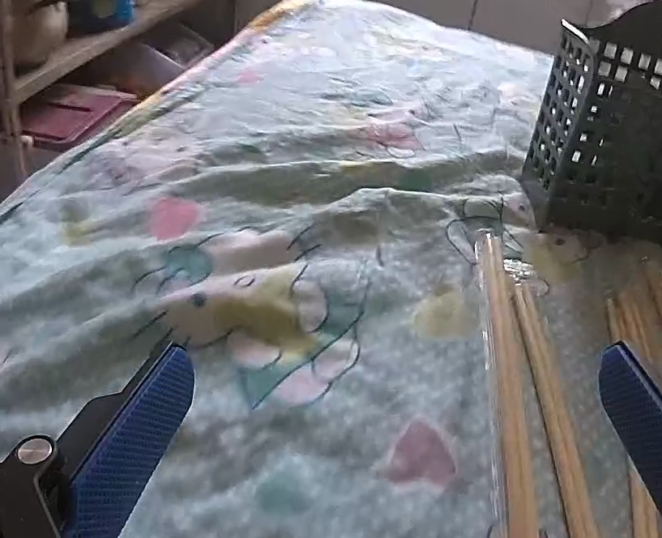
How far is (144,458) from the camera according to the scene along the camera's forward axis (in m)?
0.092

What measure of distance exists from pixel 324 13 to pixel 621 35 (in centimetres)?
42.0

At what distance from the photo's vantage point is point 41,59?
734 mm

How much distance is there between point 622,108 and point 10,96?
847 mm

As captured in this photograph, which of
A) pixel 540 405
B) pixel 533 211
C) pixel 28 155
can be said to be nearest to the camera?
pixel 540 405

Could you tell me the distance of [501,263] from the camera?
26.9cm

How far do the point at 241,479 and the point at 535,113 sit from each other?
43.3 centimetres

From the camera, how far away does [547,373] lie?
0.699ft

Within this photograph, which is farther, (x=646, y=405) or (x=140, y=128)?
(x=140, y=128)

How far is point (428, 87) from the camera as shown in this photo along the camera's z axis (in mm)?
466

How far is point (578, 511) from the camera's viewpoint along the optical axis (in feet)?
0.518

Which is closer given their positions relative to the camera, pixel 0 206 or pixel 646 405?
pixel 646 405

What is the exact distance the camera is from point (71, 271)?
8.55 inches

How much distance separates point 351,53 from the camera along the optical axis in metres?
0.516

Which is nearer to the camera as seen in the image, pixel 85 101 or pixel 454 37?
pixel 454 37

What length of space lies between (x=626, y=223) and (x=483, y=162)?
4.55 inches

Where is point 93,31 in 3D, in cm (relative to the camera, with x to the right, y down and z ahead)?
(-53.9, -49.7, 91.8)

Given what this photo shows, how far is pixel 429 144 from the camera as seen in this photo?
372 millimetres

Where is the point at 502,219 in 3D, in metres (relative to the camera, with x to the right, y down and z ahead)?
(0.108, -0.030, 0.301)

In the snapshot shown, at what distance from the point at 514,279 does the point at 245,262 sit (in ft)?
0.472

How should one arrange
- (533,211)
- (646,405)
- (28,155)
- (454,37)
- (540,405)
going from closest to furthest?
(646,405), (540,405), (533,211), (454,37), (28,155)

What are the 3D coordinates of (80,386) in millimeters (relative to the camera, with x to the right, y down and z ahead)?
(-100, 49, 178)

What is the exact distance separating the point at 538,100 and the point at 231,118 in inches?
13.19
